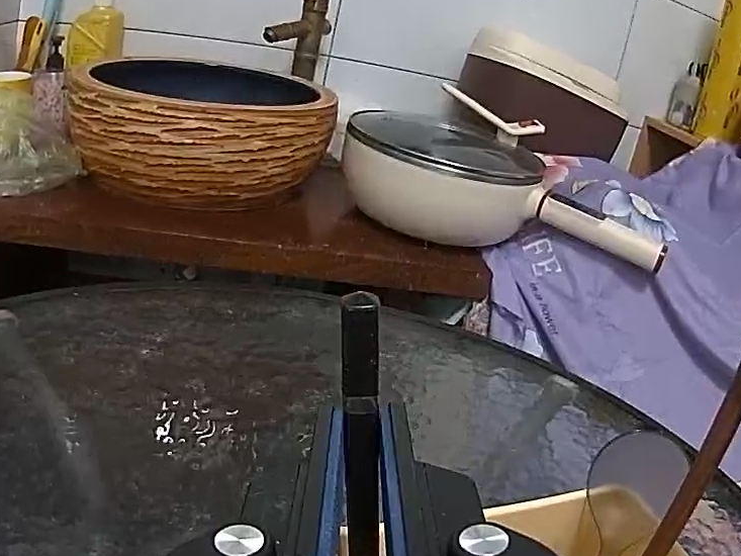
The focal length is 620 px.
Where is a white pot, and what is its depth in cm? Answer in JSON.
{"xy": [438, 184], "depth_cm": 74.4}
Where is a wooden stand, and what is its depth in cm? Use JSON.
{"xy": [185, 229], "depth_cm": 70.6}
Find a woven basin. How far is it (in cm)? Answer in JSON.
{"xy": [200, 128], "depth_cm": 68.1}
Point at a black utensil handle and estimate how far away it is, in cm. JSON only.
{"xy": [362, 351], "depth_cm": 11.2}
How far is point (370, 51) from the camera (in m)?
1.09
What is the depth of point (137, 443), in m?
0.38
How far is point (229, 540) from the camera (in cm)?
7.9
